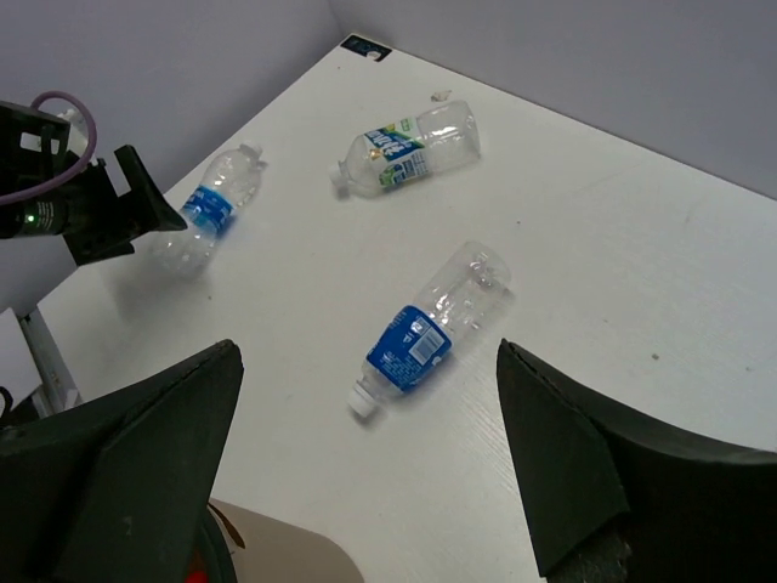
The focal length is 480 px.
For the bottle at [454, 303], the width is 0.061 m.
